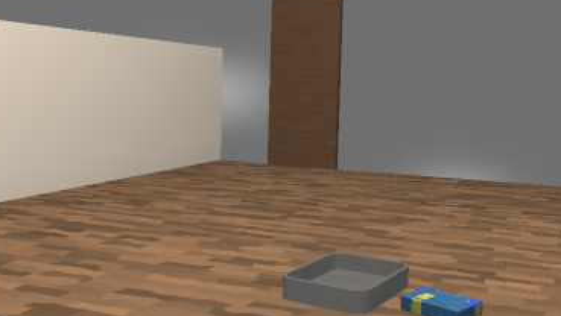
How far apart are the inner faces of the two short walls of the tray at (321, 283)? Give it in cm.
10.4
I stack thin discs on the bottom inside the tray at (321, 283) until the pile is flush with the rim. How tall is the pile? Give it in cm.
1.6
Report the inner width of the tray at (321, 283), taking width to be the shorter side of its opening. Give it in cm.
7.9
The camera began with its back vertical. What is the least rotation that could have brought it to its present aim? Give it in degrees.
6
